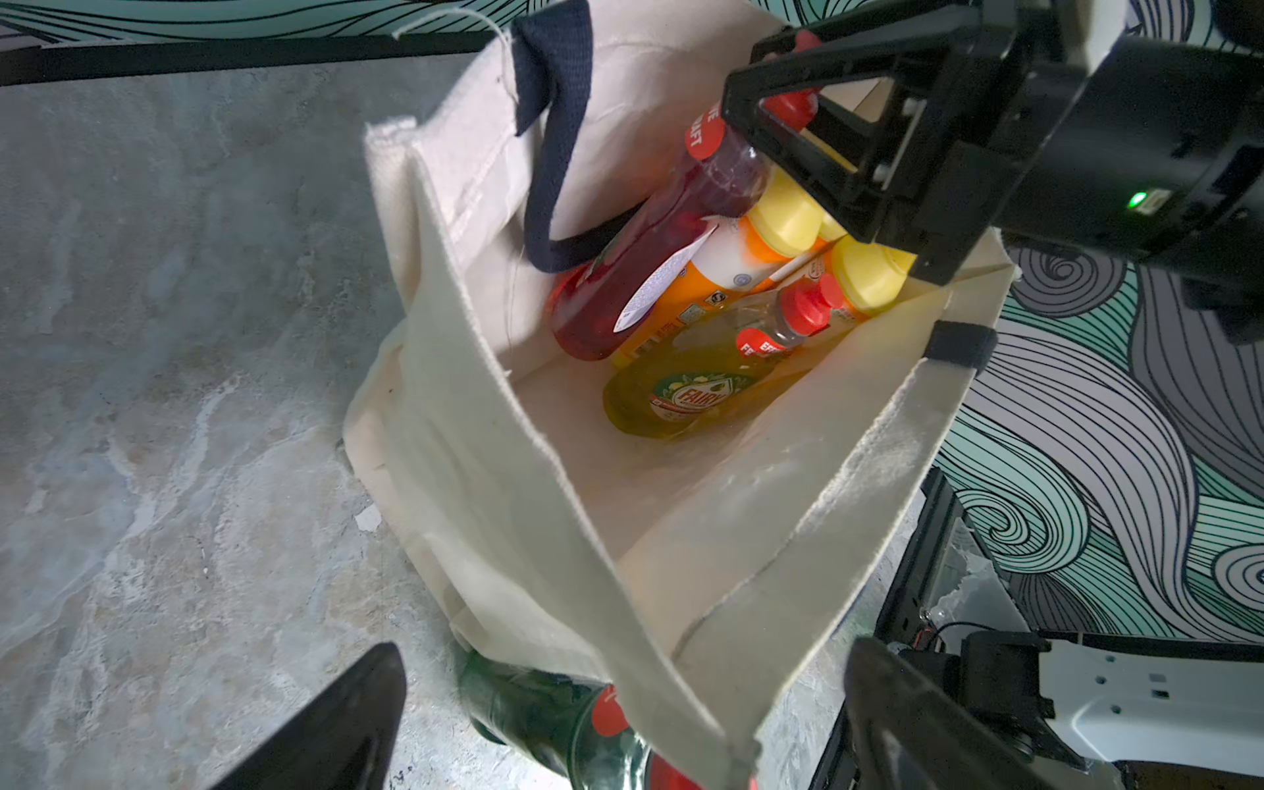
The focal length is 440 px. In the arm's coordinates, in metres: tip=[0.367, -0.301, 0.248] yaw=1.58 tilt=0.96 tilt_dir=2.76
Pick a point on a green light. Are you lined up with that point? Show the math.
Green light: at (1138, 199)
Spot straight below the gripper: (455, 616)
Error right in the picture ≈ 0.142 m
Error up in the picture ≈ 0.120 m
Picture right, in the arm's axes = (cos(yaw), sin(yaw)) = (cos(1.58), sin(1.58)) = (-0.009, 1.000)
Picture up, in the arm's axes = (-sin(yaw), cos(yaw)) = (-1.000, -0.009)
Move = error right × picture right + error up × picture up = 0.142 × (-0.009, 1.000) + 0.120 × (-1.000, -0.009) = (-0.121, 0.141) m
Target = tip + move = (0.367, -0.301) + (-0.121, 0.141) = (0.246, -0.160) m
Length of the move = √((-0.121)² + 0.141²) = 0.186 m
Lined up (within 0.02 m)? 0.186 ≥ 0.02, so no
